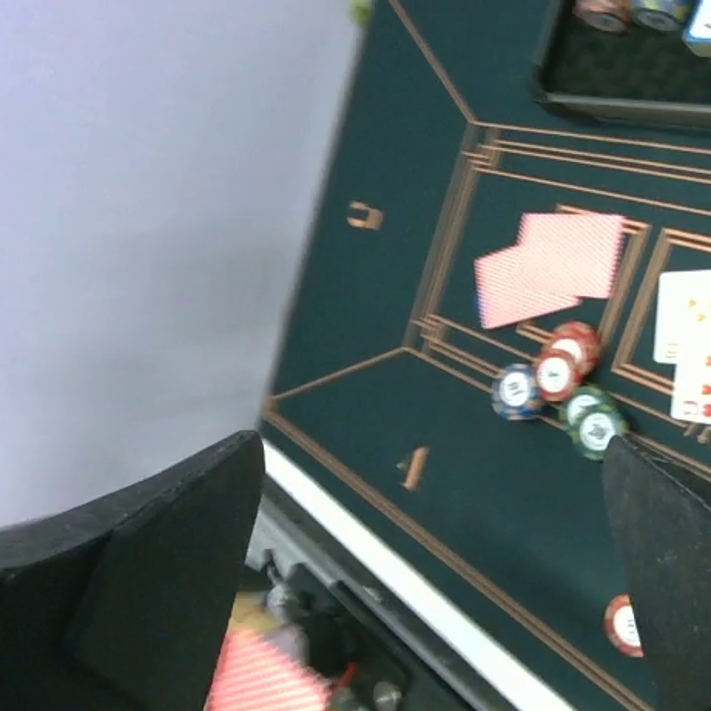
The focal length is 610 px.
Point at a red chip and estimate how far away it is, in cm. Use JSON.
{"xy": [619, 620], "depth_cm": 42.3}
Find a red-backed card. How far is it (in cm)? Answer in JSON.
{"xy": [508, 296], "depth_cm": 51.1}
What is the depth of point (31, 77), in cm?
52.7
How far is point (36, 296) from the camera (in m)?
0.586
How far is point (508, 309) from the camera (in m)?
0.510
